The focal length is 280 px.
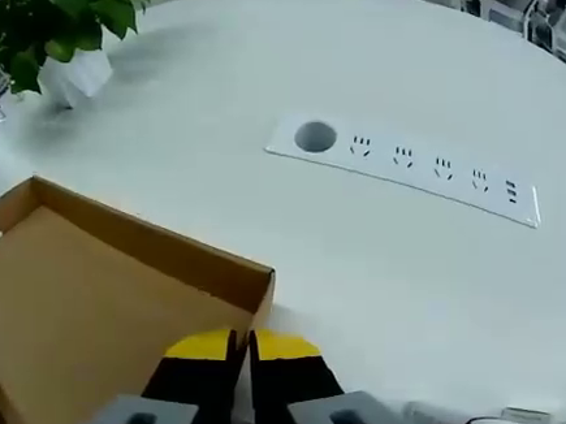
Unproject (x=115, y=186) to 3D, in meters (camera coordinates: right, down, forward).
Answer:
(-0.183, -0.028, 0.260)

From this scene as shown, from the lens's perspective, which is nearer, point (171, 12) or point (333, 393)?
point (333, 393)

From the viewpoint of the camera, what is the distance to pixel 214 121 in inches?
11.35

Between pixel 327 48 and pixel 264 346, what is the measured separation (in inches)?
15.37

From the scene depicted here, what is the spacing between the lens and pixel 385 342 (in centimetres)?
16.3

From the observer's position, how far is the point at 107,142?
0.303 meters

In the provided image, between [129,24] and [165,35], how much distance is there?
204mm

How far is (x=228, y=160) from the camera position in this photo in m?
0.256

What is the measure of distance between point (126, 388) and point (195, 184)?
185 millimetres

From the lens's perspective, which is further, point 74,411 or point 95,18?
point 95,18

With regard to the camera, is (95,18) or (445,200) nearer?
(445,200)

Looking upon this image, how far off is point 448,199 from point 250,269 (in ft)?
0.587

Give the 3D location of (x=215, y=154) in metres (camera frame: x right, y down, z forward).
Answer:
(-0.067, -0.058, 0.263)

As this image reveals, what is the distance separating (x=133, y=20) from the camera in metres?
0.298

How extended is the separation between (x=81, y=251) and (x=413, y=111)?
0.363 metres

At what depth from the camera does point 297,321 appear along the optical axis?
0.582 feet

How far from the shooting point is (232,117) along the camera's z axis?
28.8 centimetres

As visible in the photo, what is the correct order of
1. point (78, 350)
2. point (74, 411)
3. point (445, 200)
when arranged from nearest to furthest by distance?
point (74, 411)
point (78, 350)
point (445, 200)

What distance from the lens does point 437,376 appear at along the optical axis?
0.470 feet

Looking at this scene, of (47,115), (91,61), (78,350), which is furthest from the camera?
(47,115)

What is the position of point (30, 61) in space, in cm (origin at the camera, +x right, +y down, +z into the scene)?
(-34.0, -21.5, 21.2)

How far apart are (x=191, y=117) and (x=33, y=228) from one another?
23.0 cm

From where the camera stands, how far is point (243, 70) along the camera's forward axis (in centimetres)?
33.8
